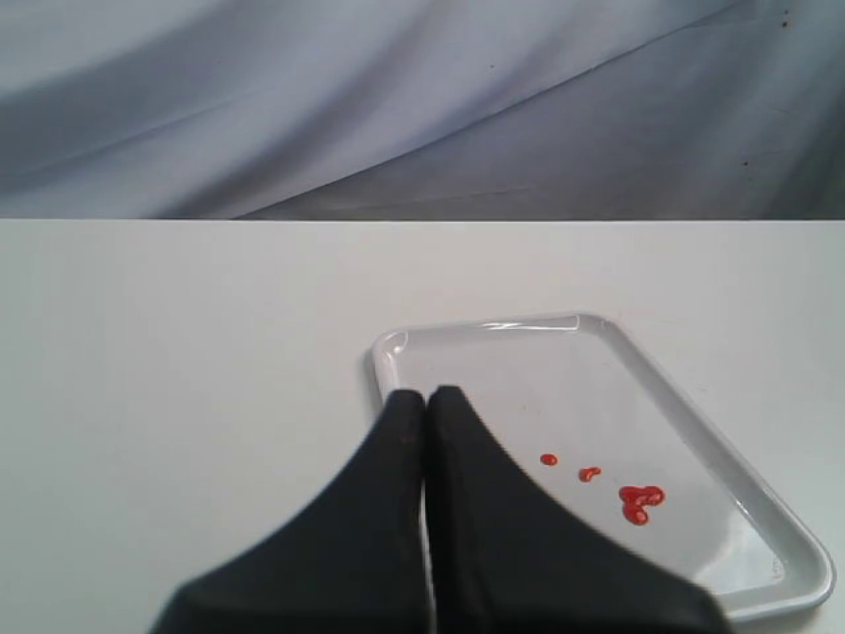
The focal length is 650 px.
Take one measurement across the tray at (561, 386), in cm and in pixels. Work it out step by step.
Actual size ≈ 26.8 cm
Edge pixels: (445, 324), (833, 575)
Size in pixels = √((833 − 445)² + (575 − 324)²) = 462 px
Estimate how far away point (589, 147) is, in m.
1.177
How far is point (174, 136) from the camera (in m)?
0.964
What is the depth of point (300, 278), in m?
0.564
